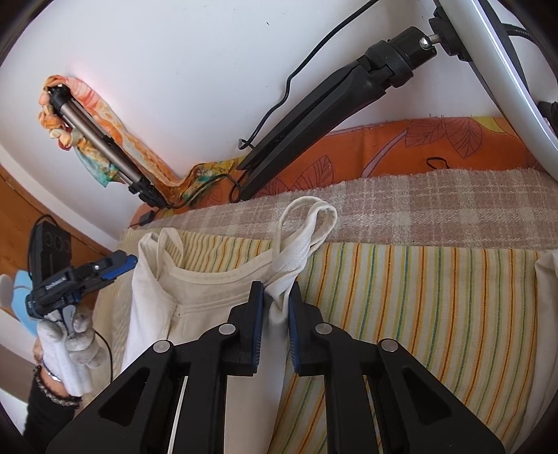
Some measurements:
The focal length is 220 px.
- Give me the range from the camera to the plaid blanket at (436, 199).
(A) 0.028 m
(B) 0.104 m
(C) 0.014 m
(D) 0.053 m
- (B) 0.104 m
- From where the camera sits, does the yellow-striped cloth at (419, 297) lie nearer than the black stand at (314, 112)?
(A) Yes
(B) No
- (A) Yes
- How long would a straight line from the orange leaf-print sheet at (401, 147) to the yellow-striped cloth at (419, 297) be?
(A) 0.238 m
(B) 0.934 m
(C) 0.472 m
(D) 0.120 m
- (D) 0.120 m
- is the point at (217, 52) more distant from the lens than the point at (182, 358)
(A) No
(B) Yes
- (B) Yes
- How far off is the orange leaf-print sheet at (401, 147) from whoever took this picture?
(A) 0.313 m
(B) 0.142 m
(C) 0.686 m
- (B) 0.142 m
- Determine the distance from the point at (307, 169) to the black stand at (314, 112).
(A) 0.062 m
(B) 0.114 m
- (A) 0.062 m
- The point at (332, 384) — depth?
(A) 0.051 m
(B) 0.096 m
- (A) 0.051 m
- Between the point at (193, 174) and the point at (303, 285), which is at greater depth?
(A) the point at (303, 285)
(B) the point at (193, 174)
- (B) the point at (193, 174)
